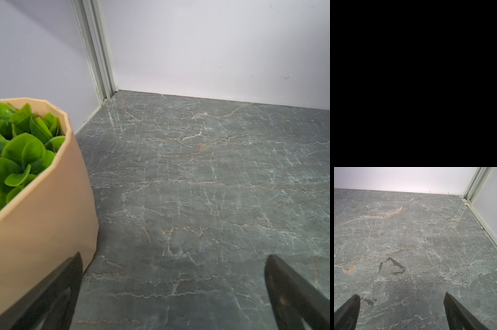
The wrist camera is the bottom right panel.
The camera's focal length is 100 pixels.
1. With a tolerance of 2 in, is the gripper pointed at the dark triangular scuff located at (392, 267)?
Yes
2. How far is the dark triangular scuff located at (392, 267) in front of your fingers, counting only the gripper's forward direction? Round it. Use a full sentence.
Measured along the approach axis, the fingertips are short of the dark triangular scuff located at (392, 267) by 3 in.
